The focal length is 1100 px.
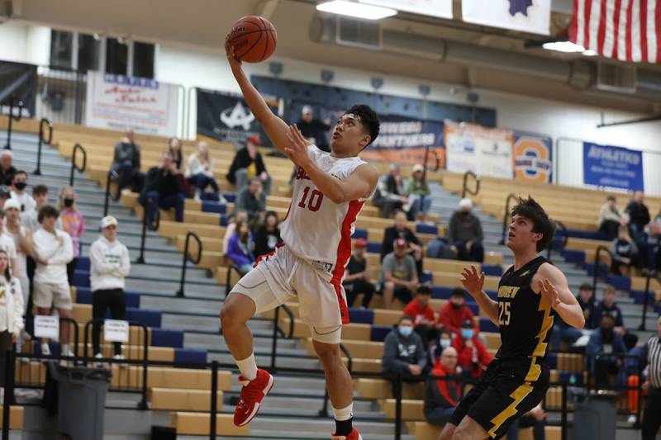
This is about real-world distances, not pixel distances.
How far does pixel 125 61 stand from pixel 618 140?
13708mm

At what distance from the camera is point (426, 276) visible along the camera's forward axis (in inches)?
668

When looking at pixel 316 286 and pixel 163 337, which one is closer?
pixel 316 286

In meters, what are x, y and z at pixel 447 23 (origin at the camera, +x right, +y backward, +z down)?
(2.50, -23.58, -4.20)

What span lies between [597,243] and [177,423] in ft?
38.3

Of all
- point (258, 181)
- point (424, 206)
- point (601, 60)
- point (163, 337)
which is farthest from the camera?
point (601, 60)

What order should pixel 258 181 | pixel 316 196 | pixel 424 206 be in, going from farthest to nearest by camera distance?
pixel 424 206 > pixel 258 181 > pixel 316 196

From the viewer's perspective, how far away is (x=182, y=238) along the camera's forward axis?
632 inches

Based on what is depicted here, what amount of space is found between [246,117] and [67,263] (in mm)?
9749

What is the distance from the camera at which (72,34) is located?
82.6 feet

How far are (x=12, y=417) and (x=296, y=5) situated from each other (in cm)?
1282

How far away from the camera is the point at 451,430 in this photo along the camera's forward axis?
266 inches

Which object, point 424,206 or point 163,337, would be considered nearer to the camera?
point 163,337

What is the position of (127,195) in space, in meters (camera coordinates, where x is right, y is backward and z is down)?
(-3.12, -16.97, -0.38)

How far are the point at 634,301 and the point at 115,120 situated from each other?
999cm

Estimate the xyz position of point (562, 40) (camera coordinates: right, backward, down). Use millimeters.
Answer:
(3962, -18859, -3065)

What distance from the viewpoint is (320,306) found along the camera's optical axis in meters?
6.81

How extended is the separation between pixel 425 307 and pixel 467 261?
11.3 ft

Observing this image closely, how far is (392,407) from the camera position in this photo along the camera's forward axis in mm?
13422

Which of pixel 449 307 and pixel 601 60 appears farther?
pixel 601 60

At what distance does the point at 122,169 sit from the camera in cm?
1695

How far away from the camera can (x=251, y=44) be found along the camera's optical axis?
647cm

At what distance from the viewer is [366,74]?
25.5 m
